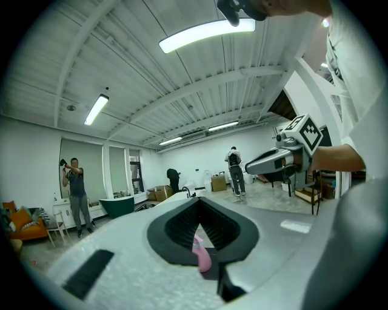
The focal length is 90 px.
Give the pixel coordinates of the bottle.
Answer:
[202, 258]

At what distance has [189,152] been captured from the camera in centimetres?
506.1

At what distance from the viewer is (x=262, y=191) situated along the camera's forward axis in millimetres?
2513

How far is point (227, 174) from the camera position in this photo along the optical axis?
4.444 m

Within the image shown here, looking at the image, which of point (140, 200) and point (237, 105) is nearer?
point (237, 105)

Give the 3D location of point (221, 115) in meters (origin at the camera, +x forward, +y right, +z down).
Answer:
(3.224, 0.931, -1.428)

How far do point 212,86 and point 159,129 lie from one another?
8.490 ft

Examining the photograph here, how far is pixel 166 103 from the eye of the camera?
75.35 inches

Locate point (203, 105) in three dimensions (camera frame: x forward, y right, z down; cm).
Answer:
(258.7, 22.2, -147.0)

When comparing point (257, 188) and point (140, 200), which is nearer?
point (257, 188)

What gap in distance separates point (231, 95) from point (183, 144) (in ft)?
11.079

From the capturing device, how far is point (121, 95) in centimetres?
145.0

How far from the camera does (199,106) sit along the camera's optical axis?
261.4cm

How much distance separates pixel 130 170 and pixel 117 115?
9.020 feet

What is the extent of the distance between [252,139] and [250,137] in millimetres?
199

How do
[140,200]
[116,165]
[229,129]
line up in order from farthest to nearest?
[229,129]
[140,200]
[116,165]

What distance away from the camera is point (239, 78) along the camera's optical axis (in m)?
1.451

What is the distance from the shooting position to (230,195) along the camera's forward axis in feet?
10.108
